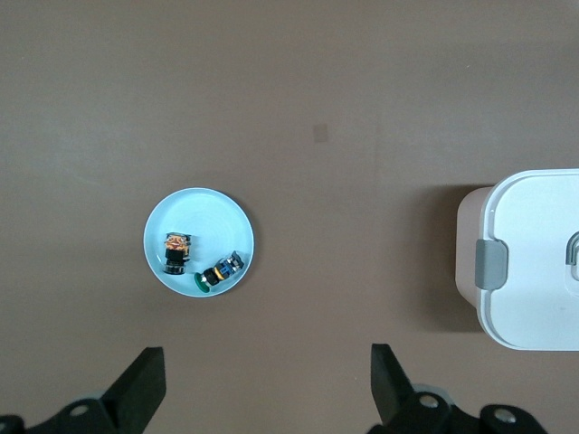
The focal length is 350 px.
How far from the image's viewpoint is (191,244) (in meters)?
0.599

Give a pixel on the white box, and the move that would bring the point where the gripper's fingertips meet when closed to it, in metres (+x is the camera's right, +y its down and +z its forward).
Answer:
(535,271), offset (0.323, 0.003, 0.283)

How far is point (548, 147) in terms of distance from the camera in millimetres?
578

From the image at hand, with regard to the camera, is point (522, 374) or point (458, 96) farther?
point (522, 374)

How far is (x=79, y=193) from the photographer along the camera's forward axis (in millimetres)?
596

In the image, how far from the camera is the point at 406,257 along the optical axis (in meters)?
0.598

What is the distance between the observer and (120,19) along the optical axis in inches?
22.39

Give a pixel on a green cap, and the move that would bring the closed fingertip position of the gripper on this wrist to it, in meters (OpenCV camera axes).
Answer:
(202,283), offset (-0.140, 0.042, 0.419)

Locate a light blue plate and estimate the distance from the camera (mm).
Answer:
[195, 210], 593 mm

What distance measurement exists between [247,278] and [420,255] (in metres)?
0.299

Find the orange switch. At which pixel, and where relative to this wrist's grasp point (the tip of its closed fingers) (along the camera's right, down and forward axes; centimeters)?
[178,254], offset (-17.6, -0.7, 41.1)

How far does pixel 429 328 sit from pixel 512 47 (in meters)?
0.487

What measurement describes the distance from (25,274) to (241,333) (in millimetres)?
392

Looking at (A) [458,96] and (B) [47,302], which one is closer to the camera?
(A) [458,96]

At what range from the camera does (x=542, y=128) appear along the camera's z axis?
576 millimetres

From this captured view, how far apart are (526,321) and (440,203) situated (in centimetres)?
21.8

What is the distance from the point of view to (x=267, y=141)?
58.4 cm

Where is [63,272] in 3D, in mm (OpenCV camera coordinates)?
(-400, 91, 609)

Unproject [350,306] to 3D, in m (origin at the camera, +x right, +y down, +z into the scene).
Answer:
(0.101, 0.149, 0.607)

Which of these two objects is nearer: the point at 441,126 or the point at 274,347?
the point at 441,126

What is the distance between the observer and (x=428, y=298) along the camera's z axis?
1.982ft
